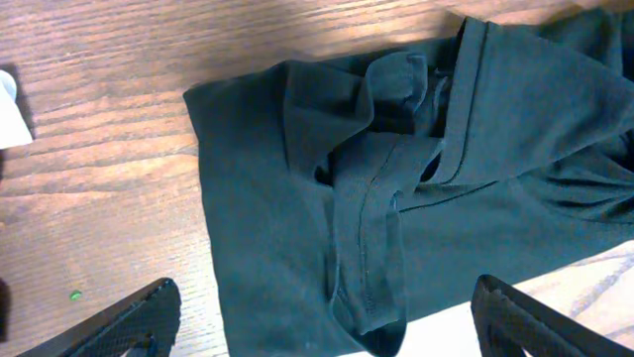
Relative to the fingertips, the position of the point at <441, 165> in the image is higher.
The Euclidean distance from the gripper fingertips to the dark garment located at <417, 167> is 14 centimeters.
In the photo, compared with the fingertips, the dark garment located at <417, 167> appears higher.
